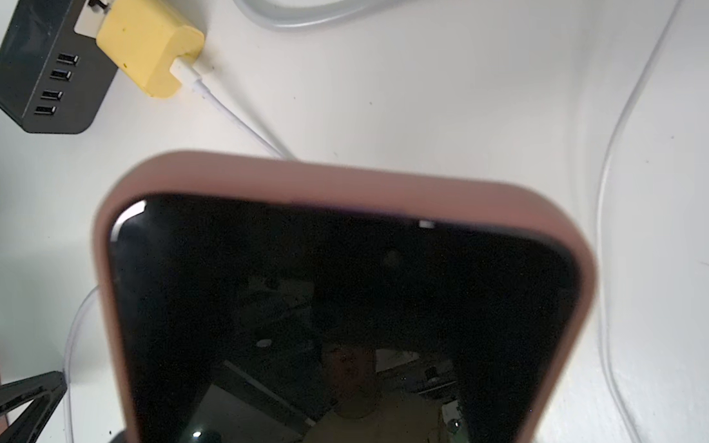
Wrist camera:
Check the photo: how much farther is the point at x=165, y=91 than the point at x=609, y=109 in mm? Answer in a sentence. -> The range offset of the point at x=165, y=91 beyond the point at x=609, y=109 is 36 mm.
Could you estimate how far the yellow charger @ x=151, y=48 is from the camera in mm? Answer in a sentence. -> The yellow charger @ x=151, y=48 has a depth from the camera of 217 mm.
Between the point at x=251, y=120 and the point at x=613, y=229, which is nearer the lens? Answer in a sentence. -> In this photo, of the point at x=613, y=229 and the point at x=251, y=120, the one closer to the camera is the point at x=613, y=229.
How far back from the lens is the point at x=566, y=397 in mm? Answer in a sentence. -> The distance between the lens and the point at x=566, y=397 is 220 mm.
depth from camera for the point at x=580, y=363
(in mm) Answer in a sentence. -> The distance between the lens and the point at x=580, y=363 is 216 mm.
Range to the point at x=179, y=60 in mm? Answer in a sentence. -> Looking through the camera, the point at x=179, y=60 is about 226 mm away.
